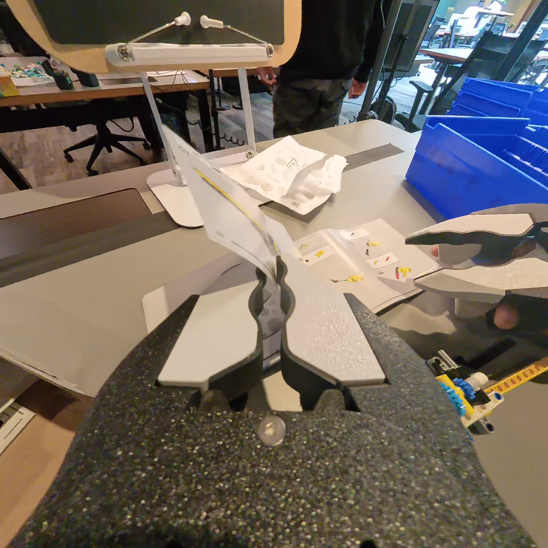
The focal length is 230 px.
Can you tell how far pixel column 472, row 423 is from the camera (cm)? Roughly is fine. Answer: about 17 cm
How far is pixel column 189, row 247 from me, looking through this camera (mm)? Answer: about 292 mm
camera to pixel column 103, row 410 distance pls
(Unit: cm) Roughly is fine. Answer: about 6 cm
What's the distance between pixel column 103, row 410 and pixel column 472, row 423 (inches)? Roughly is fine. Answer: about 9 in
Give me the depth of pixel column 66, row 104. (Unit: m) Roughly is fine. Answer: about 1.15 m
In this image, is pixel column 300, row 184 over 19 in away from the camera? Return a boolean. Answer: false
